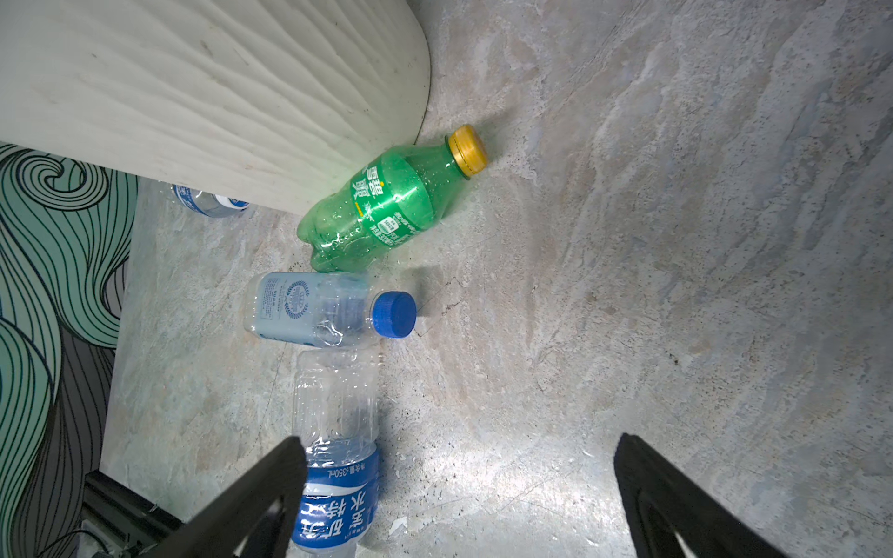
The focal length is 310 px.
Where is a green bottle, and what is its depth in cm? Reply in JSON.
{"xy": [392, 202], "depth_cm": 21.4}
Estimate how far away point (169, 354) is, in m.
0.452
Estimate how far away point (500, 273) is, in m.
0.231
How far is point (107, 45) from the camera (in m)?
0.129
